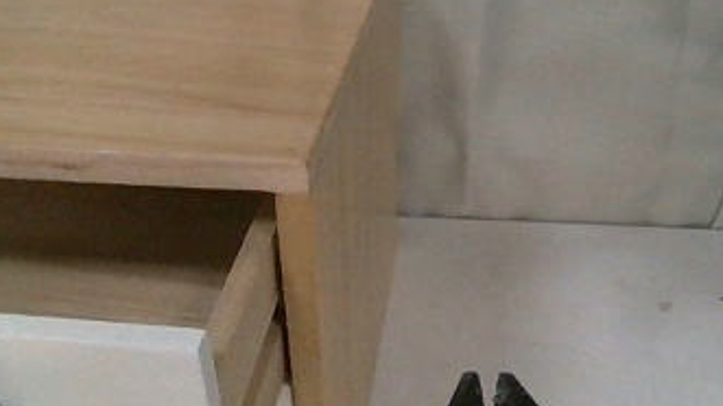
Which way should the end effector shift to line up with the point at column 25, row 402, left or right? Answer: left
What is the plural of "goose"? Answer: Geese
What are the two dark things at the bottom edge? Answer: The gripper's finger tips
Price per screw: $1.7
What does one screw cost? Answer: $1.7
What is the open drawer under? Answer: The open drawer is under a wooden top.
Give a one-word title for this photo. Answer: Furniture
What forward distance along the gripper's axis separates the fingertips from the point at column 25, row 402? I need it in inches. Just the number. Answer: 3.9
